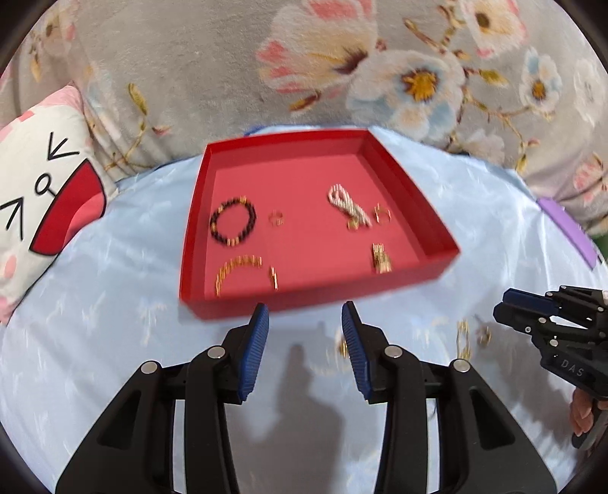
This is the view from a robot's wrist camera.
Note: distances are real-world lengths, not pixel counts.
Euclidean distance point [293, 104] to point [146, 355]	388 millimetres.
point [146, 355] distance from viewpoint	154 millimetres.
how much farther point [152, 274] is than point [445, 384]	155 millimetres.
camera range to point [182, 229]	260 millimetres.
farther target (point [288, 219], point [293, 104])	Point [293, 104].
